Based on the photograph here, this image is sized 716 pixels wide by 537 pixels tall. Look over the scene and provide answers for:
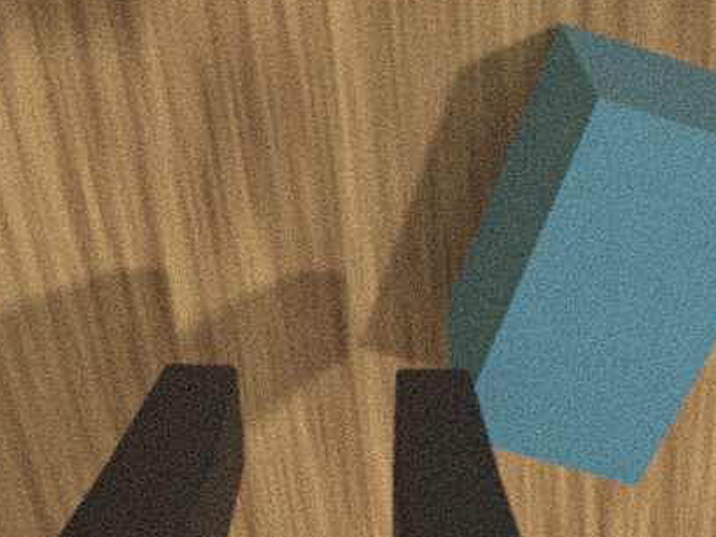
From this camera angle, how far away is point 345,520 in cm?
16.7

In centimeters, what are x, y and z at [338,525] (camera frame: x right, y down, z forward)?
(-0.3, 4.2, 16.7)

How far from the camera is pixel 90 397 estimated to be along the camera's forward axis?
15.7 cm

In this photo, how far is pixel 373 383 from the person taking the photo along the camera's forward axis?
153mm

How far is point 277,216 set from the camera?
0.141 meters

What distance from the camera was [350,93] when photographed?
0.131 metres

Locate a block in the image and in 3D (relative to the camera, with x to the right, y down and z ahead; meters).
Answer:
(615, 251), at (0.028, -0.002, 0.107)

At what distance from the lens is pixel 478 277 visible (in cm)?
13.1

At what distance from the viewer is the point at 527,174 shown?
0.120 meters

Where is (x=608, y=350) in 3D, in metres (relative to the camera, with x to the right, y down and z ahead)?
(0.028, 0.009, 0.113)

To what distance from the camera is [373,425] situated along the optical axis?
157mm
